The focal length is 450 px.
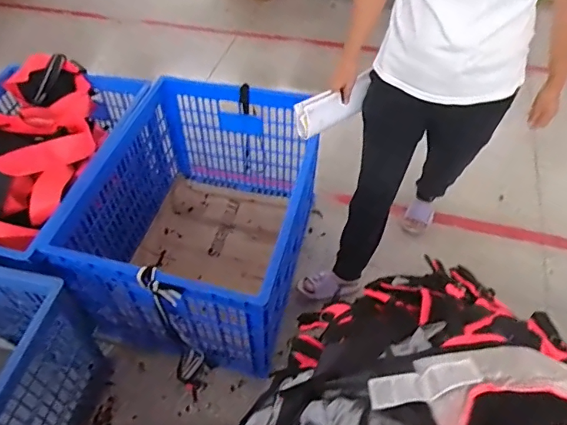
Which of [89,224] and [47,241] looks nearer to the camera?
[47,241]

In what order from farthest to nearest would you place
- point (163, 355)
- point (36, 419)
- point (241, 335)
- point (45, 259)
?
point (163, 355), point (241, 335), point (45, 259), point (36, 419)

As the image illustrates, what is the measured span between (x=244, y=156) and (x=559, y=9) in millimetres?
1098

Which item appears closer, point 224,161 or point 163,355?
point 163,355

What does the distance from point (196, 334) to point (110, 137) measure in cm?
66.1

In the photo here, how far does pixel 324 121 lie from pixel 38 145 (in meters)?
0.802

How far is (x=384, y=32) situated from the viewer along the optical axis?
3.822 ft

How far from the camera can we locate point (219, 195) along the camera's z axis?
6.018 ft

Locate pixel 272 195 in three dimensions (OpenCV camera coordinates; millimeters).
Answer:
(-47, -73, 1883)

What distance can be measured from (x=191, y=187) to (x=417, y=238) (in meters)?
0.917

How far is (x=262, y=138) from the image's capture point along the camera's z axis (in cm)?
171.1

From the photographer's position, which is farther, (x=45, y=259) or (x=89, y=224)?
(x=89, y=224)

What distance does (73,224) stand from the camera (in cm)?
118.3

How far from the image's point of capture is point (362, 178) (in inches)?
55.49

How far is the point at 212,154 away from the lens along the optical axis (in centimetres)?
180.8

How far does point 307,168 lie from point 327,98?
0.667 ft

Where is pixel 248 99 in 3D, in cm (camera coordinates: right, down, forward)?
(-12.7, -40.0, 158.9)

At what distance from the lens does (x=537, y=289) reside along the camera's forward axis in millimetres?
1556

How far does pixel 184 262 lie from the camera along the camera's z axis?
1646 mm

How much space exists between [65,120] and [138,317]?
0.668m

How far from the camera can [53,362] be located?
1083 millimetres

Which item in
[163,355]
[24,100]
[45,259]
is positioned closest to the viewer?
[45,259]

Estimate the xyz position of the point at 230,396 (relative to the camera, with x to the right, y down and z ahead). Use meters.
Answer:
(-0.163, 0.561, 1.361)
